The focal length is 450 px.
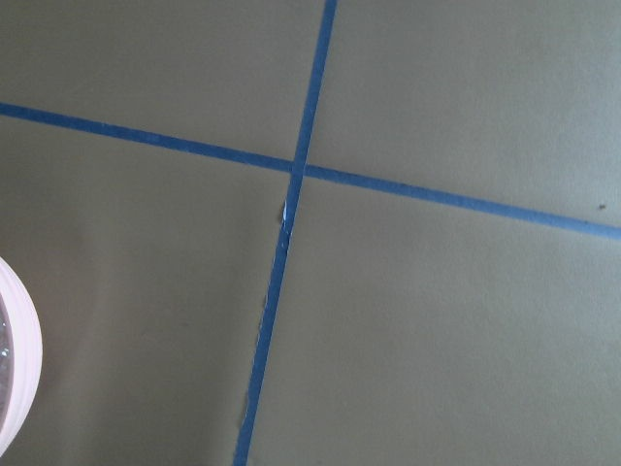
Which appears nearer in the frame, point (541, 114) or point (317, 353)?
point (317, 353)

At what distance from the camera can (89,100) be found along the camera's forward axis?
36.6cm

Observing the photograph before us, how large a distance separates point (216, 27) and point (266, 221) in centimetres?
17.1

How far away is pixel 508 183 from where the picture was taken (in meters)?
0.381

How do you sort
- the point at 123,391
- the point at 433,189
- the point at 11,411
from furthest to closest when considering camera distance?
the point at 433,189
the point at 123,391
the point at 11,411

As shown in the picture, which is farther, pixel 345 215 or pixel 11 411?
pixel 345 215

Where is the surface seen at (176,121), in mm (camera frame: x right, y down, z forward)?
(-111, -90, 369)

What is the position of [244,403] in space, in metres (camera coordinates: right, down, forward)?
(-0.052, 0.133, 0.346)

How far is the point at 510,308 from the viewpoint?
36.9cm

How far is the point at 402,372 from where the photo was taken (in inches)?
14.05

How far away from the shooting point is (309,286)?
36.0cm

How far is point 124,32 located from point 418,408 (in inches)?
15.36

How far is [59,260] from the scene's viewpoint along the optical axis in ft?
1.145

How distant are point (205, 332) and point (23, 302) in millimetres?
124

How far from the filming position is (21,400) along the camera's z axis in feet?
0.862

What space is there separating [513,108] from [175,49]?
0.963 ft

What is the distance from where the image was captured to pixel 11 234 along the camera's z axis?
34.9 cm

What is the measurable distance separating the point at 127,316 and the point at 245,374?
0.102 metres

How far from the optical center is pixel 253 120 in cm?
37.3

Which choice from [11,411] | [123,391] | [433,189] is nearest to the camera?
[11,411]

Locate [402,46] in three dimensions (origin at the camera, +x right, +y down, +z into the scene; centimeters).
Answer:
(7.8, -16.1, 38.9)

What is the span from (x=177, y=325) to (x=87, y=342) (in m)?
0.068

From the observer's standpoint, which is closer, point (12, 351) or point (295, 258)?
point (12, 351)
